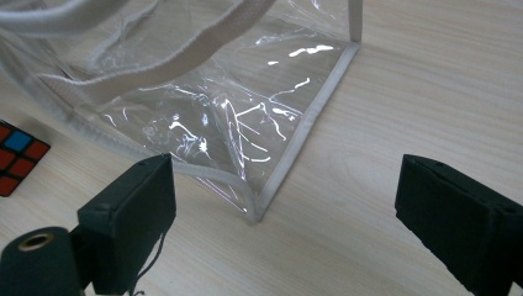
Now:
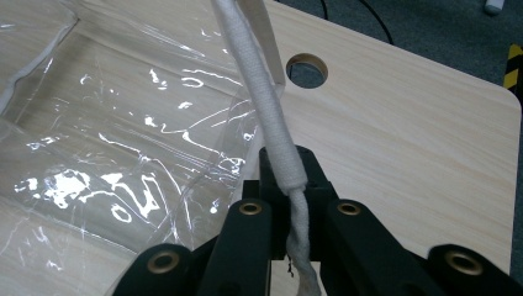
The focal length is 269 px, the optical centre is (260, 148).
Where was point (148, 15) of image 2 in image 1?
out of view
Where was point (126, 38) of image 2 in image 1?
out of view
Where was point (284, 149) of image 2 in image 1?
moved
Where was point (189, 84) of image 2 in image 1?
out of view
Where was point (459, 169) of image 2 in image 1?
out of view
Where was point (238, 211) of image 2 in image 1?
on the gripper
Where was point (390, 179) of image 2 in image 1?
[500, 43]
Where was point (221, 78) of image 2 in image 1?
out of view
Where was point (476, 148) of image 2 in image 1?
out of view
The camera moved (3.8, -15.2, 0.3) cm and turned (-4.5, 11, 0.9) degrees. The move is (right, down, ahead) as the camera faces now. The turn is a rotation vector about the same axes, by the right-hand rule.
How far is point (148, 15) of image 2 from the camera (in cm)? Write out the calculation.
In image 1: out of view, so can't triangulate
Estimated depth ≈ 32.0 cm
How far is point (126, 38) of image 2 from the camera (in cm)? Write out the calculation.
In image 1: out of view, so can't triangulate
Estimated depth ≈ 30.6 cm
